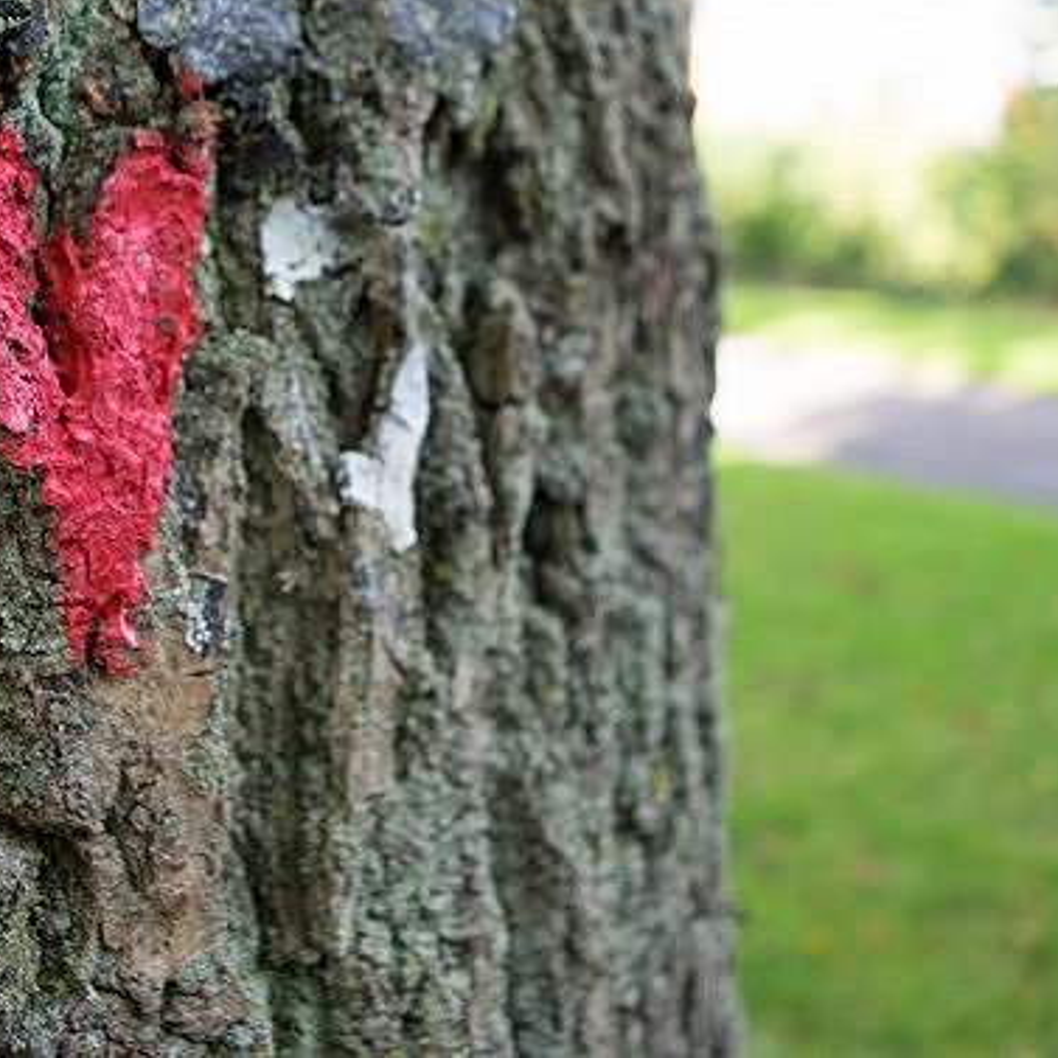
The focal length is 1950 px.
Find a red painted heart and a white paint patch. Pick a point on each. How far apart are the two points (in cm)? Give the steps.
Red painted heart: pixel (77, 343), depth ≈ 37.3 cm
White paint patch: pixel (394, 453), depth ≈ 41.0 cm
Gap across the image ≈ 6.6 cm
Depth gap = 41.0 - 37.3 = 3.7 cm
Total distance = √(gap across the image² + depth gap²) = √(6.6² + 3.7²) = 7.6 cm
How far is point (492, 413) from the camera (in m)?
0.434
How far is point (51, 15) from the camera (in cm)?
36.7
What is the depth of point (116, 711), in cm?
37.6
